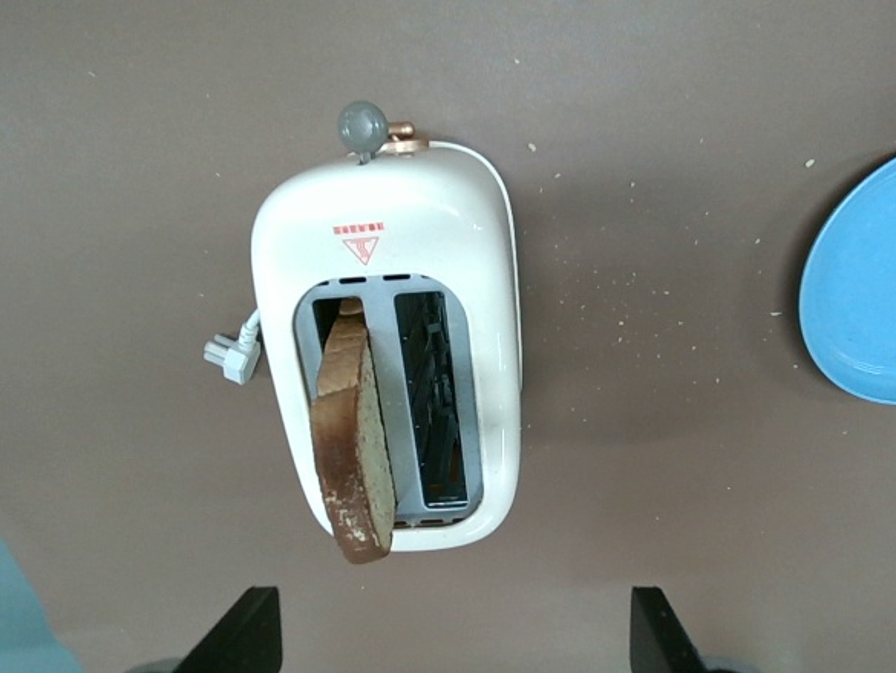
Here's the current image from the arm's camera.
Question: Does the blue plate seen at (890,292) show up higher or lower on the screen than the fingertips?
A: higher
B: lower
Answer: A

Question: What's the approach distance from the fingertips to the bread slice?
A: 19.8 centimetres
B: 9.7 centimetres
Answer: B

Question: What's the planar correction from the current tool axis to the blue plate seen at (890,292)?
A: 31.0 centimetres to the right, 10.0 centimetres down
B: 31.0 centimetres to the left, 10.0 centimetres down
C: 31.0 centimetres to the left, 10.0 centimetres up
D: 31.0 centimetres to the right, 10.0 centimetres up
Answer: D

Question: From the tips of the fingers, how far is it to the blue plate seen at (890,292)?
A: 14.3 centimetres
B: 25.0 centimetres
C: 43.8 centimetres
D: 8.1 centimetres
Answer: C

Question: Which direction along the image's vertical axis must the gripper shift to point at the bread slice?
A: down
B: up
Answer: B

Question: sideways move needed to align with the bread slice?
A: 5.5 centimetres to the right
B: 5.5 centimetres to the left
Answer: B

